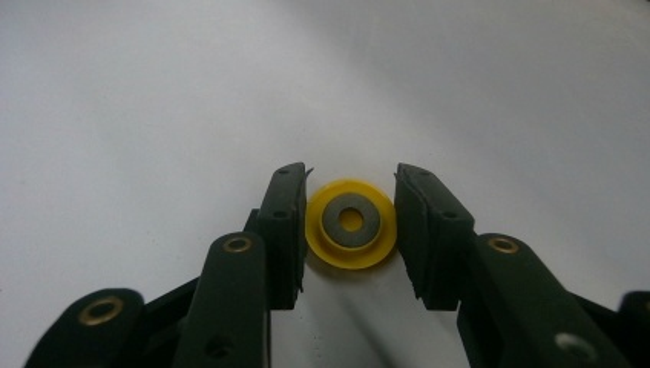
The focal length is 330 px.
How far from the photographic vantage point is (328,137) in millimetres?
126

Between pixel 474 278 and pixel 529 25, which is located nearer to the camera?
pixel 474 278

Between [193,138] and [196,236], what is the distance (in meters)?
0.04

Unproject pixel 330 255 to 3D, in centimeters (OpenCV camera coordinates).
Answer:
(0.2, 1.9, 9.0)

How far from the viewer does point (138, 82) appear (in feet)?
0.45

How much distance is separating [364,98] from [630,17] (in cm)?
14.5

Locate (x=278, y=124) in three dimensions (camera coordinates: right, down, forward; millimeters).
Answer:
(-17, -23, 128)

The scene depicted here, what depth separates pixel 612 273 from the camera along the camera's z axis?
10.3 centimetres

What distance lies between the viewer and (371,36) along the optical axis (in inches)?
6.07

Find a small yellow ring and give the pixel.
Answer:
[351, 224]

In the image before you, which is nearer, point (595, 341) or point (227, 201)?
point (595, 341)

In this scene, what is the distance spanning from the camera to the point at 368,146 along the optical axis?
0.407 ft

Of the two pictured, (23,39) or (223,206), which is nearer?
(223,206)

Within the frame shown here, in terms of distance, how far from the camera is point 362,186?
0.297 feet

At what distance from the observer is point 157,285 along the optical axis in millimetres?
98

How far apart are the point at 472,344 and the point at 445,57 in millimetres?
123

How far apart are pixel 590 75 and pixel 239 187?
0.16 meters

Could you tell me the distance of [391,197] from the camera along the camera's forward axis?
0.360 ft
